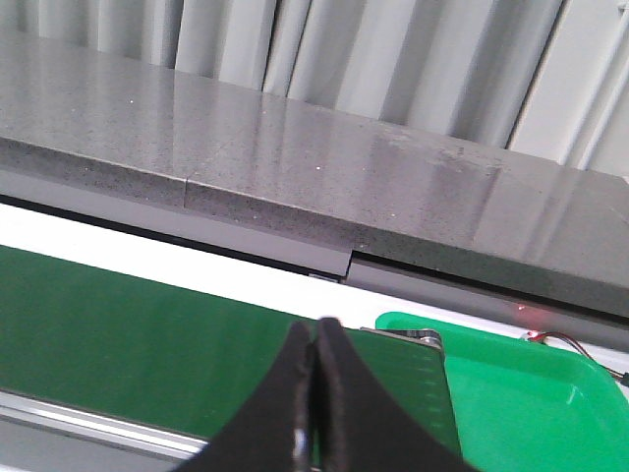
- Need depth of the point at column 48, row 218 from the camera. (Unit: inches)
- 24.9 inches.
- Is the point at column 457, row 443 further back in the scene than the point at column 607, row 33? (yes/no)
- No.
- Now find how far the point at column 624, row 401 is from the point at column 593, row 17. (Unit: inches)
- 33.2 inches.
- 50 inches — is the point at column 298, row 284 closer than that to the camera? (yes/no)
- Yes.
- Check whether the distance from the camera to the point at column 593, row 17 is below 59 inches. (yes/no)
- Yes.
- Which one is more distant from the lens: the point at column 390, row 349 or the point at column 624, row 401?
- The point at column 624, row 401.
